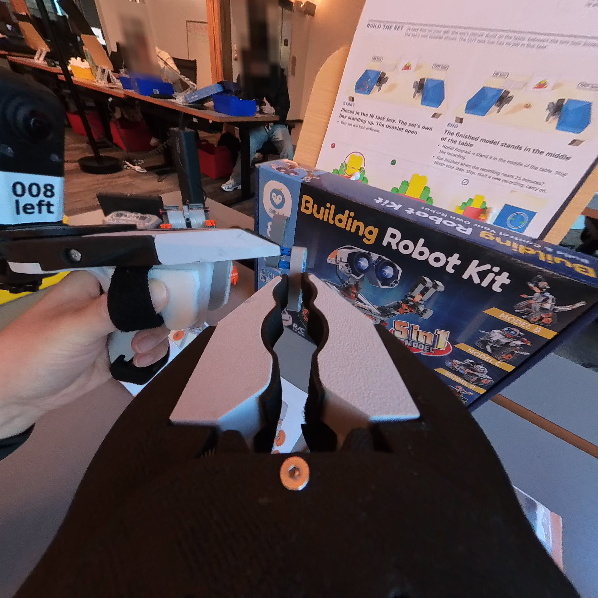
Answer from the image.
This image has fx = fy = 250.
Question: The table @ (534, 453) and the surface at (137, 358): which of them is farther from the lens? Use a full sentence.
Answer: Seen from the camera, of the table @ (534, 453) and the surface at (137, 358) the further one is the table @ (534, 453).

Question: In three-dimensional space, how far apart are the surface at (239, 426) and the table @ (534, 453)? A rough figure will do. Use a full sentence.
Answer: Going straight from the surface at (239, 426) to the table @ (534, 453) covers 411 millimeters.

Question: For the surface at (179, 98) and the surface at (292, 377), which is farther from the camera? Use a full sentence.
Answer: In terms of distance to the camera, between the surface at (179, 98) and the surface at (292, 377) the larger belongs to the surface at (179, 98).

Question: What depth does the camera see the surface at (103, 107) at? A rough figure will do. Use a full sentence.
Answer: In camera coordinates, the surface at (103, 107) has a depth of 2918 millimeters.

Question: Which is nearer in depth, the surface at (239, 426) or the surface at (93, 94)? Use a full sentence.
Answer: Between the surface at (239, 426) and the surface at (93, 94), the lens is nearest to the surface at (239, 426).

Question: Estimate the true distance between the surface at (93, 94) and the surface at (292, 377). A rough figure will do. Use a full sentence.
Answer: In the real scene, the surface at (93, 94) and the surface at (292, 377) are separated by 3877 millimeters, point to point.

